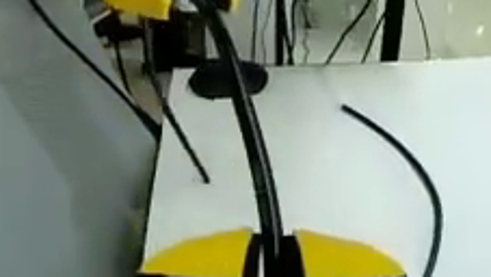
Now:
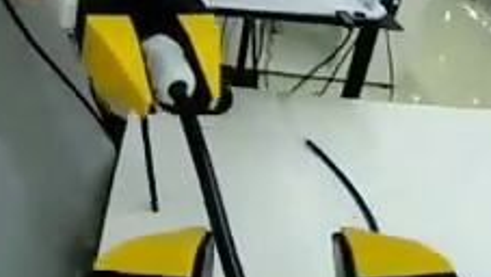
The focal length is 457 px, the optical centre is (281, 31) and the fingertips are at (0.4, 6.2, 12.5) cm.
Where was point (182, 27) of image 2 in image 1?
out of view
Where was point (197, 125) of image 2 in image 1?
[221, 28]
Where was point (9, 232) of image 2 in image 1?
[50, 229]
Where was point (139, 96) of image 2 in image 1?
[159, 0]
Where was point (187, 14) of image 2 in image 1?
out of view
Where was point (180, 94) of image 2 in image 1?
out of view
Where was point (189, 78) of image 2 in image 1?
out of view
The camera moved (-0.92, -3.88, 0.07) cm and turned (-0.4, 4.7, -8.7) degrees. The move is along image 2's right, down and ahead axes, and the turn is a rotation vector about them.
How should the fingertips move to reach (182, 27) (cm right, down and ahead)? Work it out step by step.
Same point in image 1: out of view, so can't triangulate
Depth by eye ≈ 20.0 cm
Right of the camera = (x − centre x) × depth / focal length = (182 − 281) × 20.0 / 457 = -4.3 cm
Down from the camera = (y − centre y) × depth / focal length = (27 − 31) × 20.0 / 457 = -0.2 cm
From the fingertips = (right, down, depth) − fingertips = (-4.3, -0.2, 20.0) − (0.4, 6.2, 12.5) = (-4.7, -6.4, 7.5) cm
If I closed now, would that point be between the fingertips? no
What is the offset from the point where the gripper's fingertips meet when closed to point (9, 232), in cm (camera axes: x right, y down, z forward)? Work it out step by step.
Same point in image 1: (50, 229)
Lens distortion: too large to triangulate
Depth by eye ≈ 27.2 cm
Right of the camera ≈ -20.2 cm
Down from the camera ≈ 15.0 cm
From the fingertips = (right, down, depth) − fingertips = (-20.2, 15.0, 27.2) − (0.4, 6.2, 12.5) = (-20.6, 8.8, 14.7) cm
If I closed now, would that point be between the fingertips? no
